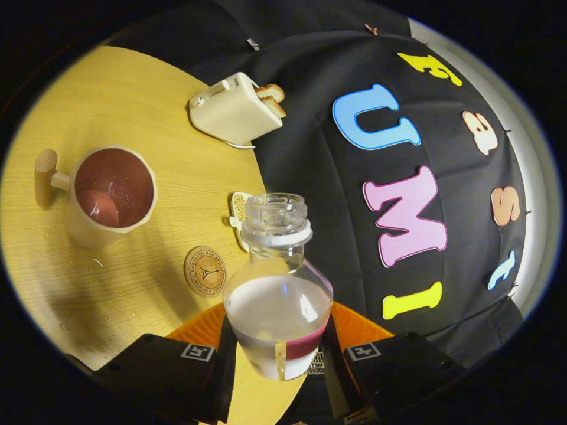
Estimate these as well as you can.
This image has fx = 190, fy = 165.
* **camera-to-wooden table at pixel column 147, row 130 distance:** 263 mm
* **the point at column 185, row 224 depth:** 288 mm
* **the point at column 398, row 139 range from camera:** 571 mm
* **the point at column 258, row 330 distance to camera:** 80 mm
* **d(the wooden table at pixel column 147, row 130, the point at column 279, row 268):** 369 mm
* **the point at column 205, row 176 range from camera:** 385 mm
